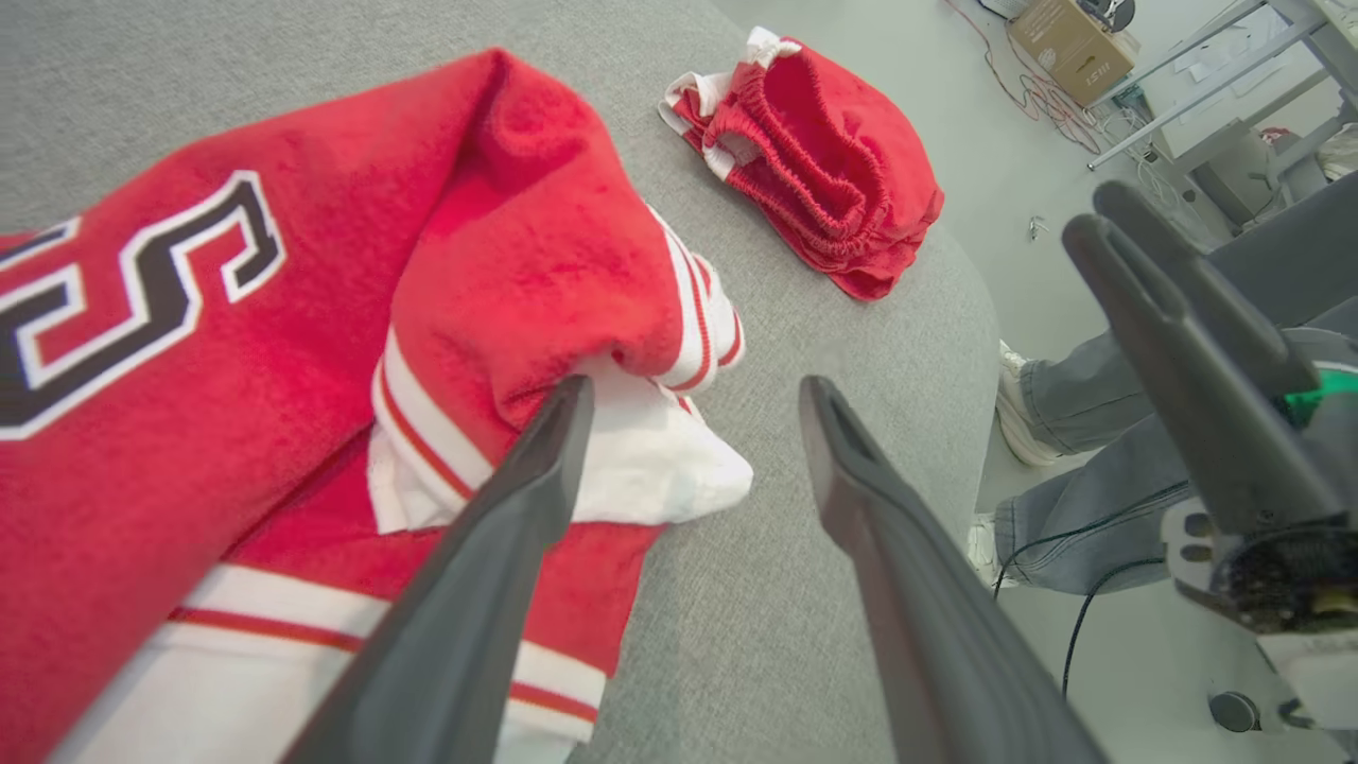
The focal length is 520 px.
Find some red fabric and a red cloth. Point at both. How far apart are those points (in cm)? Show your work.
Red fabric: at (464, 221), depth ~ 11.3 cm
Red cloth: at (803, 139), depth ~ 25.3 cm
Gap in the image plane ~ 13.4 cm
Depth gap = 25.3 - 11.3 = 14.0 cm
Distance = sqrt(gap in the image plane**2 + depth gap**2) = sqrt(13.4**2 + 14.0**2) = 19.4 cm
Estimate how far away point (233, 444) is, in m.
0.106
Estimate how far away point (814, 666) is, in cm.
18.4
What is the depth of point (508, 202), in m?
0.104
